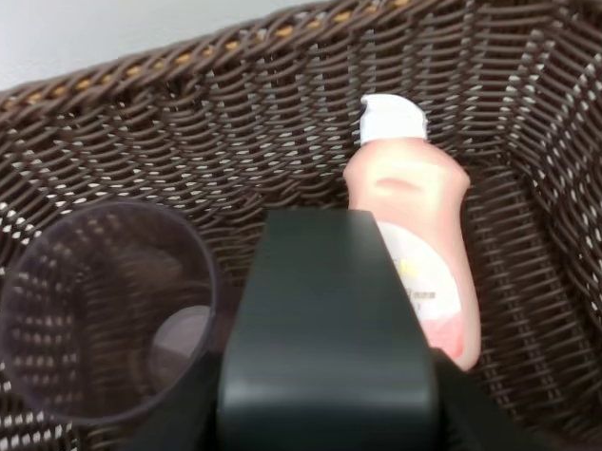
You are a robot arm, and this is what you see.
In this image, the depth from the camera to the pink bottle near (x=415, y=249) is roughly 9.1 inches.
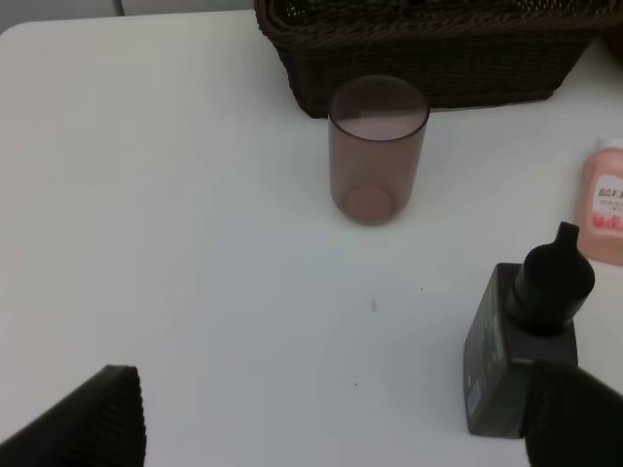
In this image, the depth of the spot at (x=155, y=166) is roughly 19.1 inches.
